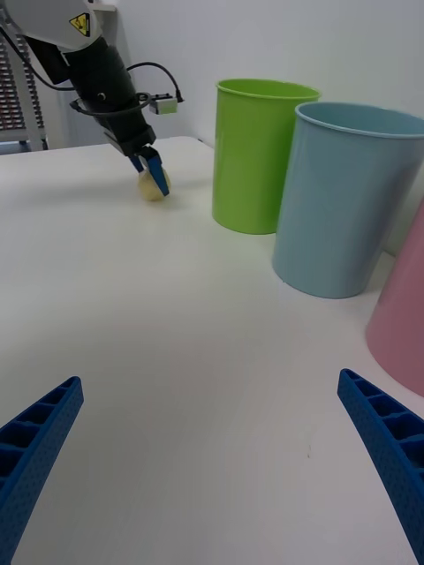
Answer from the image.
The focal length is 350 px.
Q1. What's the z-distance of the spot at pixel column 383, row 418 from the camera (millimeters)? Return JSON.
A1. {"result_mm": 127}

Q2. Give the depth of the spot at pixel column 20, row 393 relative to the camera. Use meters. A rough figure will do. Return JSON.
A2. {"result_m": 0.32}

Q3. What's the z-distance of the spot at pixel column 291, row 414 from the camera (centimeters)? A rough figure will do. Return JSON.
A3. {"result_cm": 33}

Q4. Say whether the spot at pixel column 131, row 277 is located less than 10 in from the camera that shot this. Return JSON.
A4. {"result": false}

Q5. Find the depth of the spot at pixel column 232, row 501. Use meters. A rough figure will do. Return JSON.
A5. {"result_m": 0.26}

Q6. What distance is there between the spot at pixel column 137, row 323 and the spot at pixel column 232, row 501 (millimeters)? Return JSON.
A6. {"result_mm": 213}

